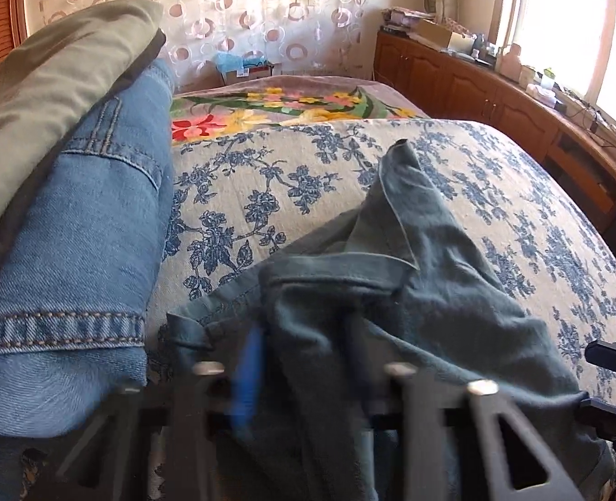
The spot at <362, 289> — depth? Roughly is fine. Answer: 0.11m
Can you tell how far the spot at <151, 215> is from the camera? Roughly is fine. Answer: 0.10m
Which has more distance from the camera: the spot at <241, 346> or the spot at <360, 111>? Answer: the spot at <360, 111>
How far from the spot at <362, 289> is the spot at <241, 346>? Roughly is fine. Answer: 0.05m
Could you estimate how far the spot at <412, 323> is from the camera? Roughly is fine. Answer: 0.12m
